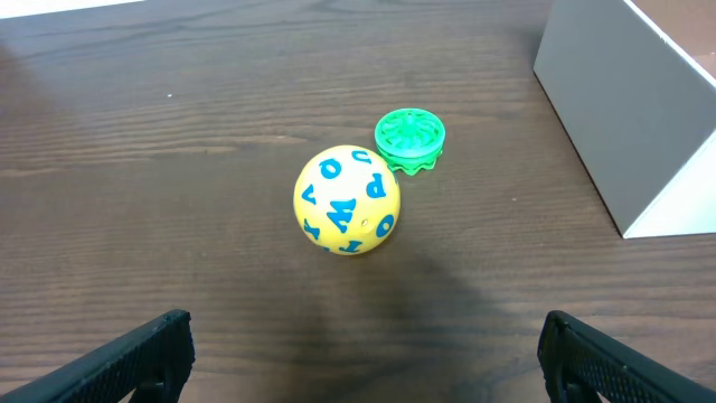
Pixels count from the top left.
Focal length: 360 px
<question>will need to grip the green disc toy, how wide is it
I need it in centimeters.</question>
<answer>4.8</answer>
